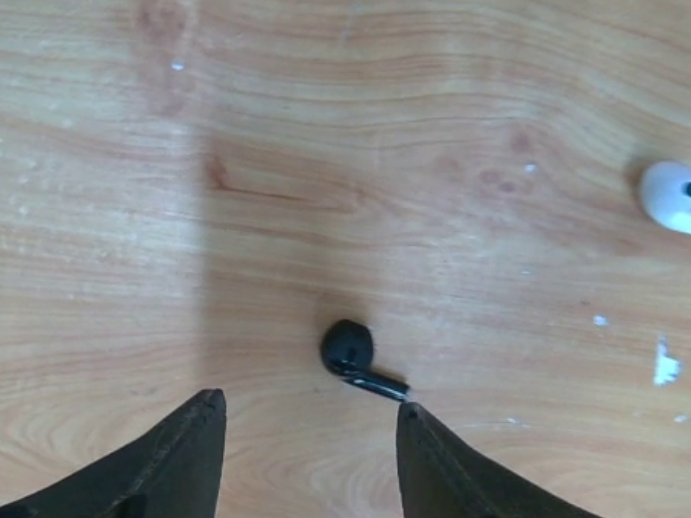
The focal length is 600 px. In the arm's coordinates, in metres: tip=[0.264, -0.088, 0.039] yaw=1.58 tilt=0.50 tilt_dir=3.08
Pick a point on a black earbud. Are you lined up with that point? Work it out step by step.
Black earbud: at (346, 349)
Spot straight below the gripper: (304, 361)
Error right in the picture ≈ 0.012 m
Error up in the picture ≈ 0.007 m
Picture right, in the arm's axes = (cos(yaw), sin(yaw)) = (cos(1.58), sin(1.58)) = (-0.009, 1.000)
Picture up, in the arm's axes = (-sin(yaw), cos(yaw)) = (-1.000, -0.009)
Move = error right · picture right + error up · picture up = 0.012 · (-0.009, 1.000) + 0.007 · (-1.000, -0.009) = (-0.007, 0.012) m
New position = tip + move = (0.264, -0.088) + (-0.007, 0.012) = (0.257, -0.076) m
Length of the move = √((-0.007)² + 0.012²) = 0.014 m
Lined up (within 0.02 m)? 0.014 < 0.02, so yes
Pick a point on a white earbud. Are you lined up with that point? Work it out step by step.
White earbud: at (674, 191)
Spot straight below the gripper: (304, 361)
Error right in the picture ≈ 0.089 m
Error up in the picture ≈ 0.053 m
Picture right, in the arm's axes = (cos(yaw), sin(yaw)) = (cos(1.58), sin(1.58)) = (-0.009, 1.000)
Picture up, in the arm's axes = (-sin(yaw), cos(yaw)) = (-1.000, -0.009)
Move = error right · picture right + error up · picture up = 0.089 · (-0.009, 1.000) + 0.053 · (-1.000, -0.009) = (-0.054, 0.089) m
New position = tip + move = (0.264, -0.088) + (-0.054, 0.089) = (0.210, 0.001) m
Length of the move = √((-0.054)² + 0.089²) = 0.104 m
Lined up (within 0.02 m)? 0.104 ≥ 0.02, so no
